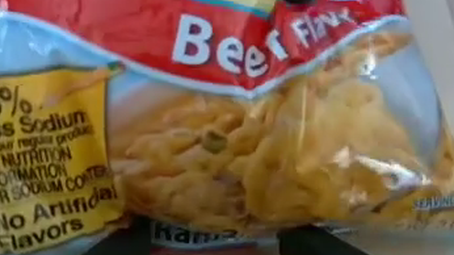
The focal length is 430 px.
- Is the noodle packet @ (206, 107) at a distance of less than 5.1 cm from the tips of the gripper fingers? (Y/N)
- Y
